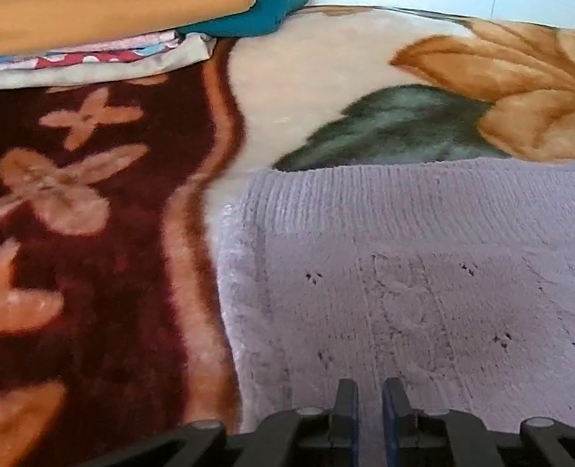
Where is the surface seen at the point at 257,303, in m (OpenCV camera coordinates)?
(-0.013, 0.030, 0.207)

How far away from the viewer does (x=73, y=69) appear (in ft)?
1.514

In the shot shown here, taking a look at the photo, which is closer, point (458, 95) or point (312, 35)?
point (458, 95)

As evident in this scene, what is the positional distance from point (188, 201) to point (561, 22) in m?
0.778

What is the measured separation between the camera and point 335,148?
37.7 cm

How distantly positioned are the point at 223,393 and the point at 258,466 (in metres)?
0.124

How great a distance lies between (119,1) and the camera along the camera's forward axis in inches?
17.25

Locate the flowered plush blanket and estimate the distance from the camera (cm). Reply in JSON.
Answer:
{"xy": [326, 72], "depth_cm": 47.5}

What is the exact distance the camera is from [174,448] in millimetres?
85

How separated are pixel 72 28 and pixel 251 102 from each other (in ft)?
0.733

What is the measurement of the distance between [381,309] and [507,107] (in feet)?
1.134

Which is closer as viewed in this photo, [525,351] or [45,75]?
[525,351]

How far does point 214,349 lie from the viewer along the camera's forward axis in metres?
0.214

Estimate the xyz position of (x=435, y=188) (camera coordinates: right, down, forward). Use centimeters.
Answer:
(8.7, -2.8, 27.4)

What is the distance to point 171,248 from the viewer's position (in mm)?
270

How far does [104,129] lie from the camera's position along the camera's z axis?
0.411m

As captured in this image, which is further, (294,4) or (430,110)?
(294,4)

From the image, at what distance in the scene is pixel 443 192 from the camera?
0.271 m
